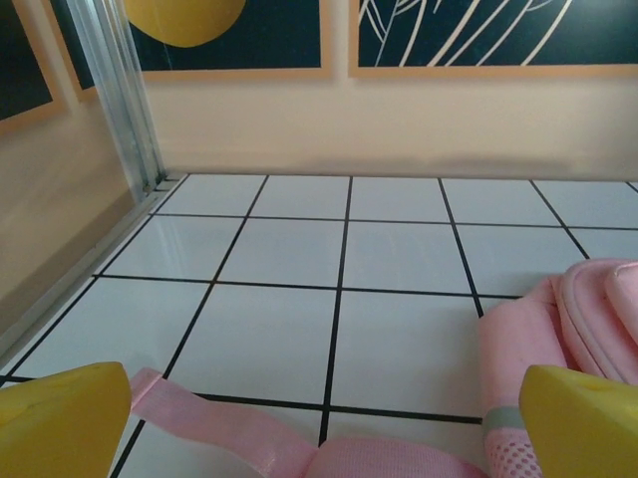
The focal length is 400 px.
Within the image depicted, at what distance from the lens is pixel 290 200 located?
419 mm

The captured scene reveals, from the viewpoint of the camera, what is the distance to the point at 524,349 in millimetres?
194

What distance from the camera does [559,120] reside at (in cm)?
43.8

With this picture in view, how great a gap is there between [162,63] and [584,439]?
20.19 inches

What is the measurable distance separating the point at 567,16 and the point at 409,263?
30.5 cm

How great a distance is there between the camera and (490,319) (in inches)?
8.58

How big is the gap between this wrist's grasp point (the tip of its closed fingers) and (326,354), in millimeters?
159

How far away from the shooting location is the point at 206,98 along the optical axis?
473mm

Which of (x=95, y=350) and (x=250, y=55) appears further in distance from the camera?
(x=250, y=55)

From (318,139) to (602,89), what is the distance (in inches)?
12.30

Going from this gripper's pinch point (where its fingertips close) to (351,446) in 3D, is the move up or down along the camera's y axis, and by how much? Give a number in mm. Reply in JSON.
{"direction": "down", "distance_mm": 64}

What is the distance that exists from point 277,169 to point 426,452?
388mm

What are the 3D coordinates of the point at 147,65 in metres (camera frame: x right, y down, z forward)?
(-0.201, -0.208, 0.463)

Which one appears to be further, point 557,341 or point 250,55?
point 250,55

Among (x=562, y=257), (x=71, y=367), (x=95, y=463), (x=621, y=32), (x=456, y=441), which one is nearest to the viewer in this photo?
(x=95, y=463)

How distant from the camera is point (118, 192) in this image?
481 mm

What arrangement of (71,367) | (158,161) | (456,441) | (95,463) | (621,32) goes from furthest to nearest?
(158,161) → (621,32) → (71,367) → (456,441) → (95,463)

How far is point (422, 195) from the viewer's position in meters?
0.417

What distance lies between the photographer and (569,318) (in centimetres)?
20.5

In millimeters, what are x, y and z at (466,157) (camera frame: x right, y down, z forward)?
(179, -100, 471)

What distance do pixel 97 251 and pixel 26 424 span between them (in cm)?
33.5

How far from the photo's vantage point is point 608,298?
0.673 feet

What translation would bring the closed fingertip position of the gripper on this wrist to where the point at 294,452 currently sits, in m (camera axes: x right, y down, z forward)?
(-0.013, 0.071, 0.101)

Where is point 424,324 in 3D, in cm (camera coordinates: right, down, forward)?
(7.2, 5.6, 26.6)

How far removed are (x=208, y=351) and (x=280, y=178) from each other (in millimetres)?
257

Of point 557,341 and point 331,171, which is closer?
point 557,341

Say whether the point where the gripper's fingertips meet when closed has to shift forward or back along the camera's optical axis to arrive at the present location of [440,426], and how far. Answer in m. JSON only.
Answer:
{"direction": "forward", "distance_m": 0.112}
